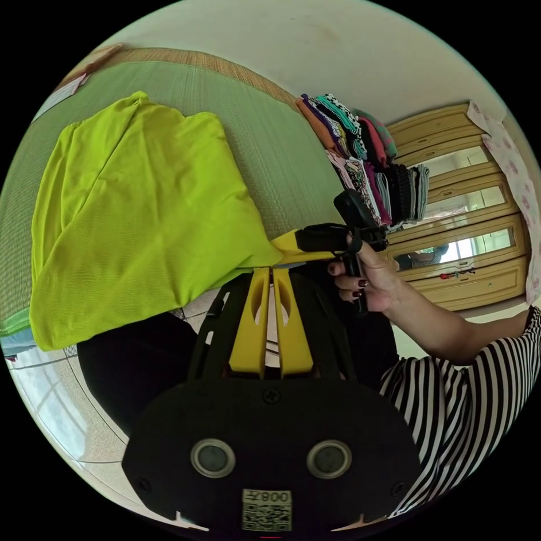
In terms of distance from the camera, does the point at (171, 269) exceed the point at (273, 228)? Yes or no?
No

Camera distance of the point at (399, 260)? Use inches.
82.9 in

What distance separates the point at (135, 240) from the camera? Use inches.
9.9 in

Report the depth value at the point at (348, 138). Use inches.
44.5 in

